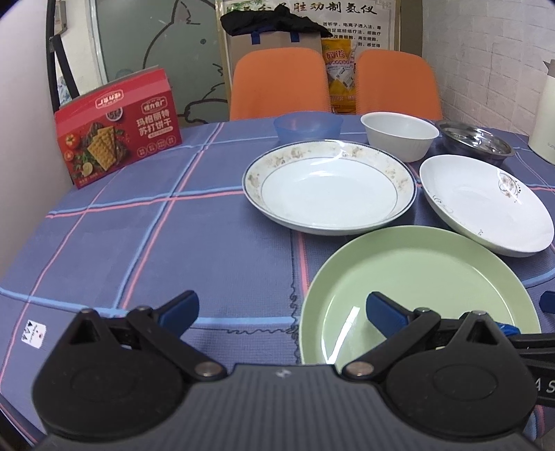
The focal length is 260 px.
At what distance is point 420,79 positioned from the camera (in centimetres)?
78.3

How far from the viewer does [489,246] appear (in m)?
0.167

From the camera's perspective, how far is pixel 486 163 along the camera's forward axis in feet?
0.861

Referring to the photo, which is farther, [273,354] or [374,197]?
[374,197]

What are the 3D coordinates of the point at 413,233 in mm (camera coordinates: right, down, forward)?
(105, 2, 197)

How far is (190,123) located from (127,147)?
1.182 meters

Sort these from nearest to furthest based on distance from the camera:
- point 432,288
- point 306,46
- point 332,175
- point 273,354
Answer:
point 273,354
point 432,288
point 332,175
point 306,46

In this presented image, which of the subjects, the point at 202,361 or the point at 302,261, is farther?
the point at 302,261

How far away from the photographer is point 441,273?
180 millimetres

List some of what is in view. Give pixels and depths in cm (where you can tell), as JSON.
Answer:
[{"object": "blue plastic bowl", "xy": [307, 126]}, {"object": "white bowl", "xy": [399, 137], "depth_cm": 28.0}, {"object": "steel bowl", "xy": [475, 141], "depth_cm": 32.9}, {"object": "green plate", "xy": [434, 274], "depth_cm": 18.0}, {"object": "blue checked tablecloth", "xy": [156, 243], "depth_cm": 23.2}, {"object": "red cracker box", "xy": [118, 128], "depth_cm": 34.9}]

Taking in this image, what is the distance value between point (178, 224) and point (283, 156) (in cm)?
14.7

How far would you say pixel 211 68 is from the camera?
1183 mm

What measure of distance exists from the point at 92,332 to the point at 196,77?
5.014 ft

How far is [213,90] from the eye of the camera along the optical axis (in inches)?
50.16

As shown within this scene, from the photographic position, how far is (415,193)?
217 millimetres

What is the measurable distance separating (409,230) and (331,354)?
118mm

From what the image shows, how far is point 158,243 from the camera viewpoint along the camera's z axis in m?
0.231

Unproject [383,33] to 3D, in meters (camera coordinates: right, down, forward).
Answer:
(0.505, -1.037, 0.995)
